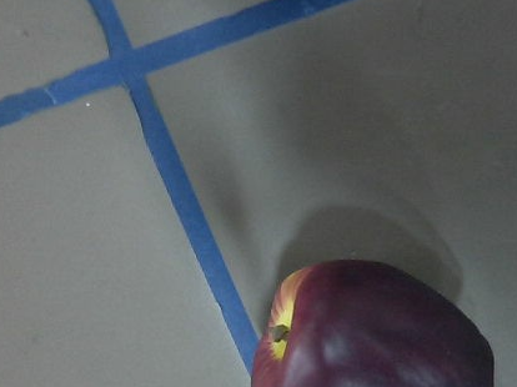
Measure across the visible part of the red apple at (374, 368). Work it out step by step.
Real span ≈ 8.4 cm
Edges: (256, 353), (493, 383)
Span in pixels = √((493 − 256)² + (383 − 353)²) = 239 px
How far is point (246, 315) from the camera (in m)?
0.237
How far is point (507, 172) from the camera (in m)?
0.226
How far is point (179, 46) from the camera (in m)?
0.208
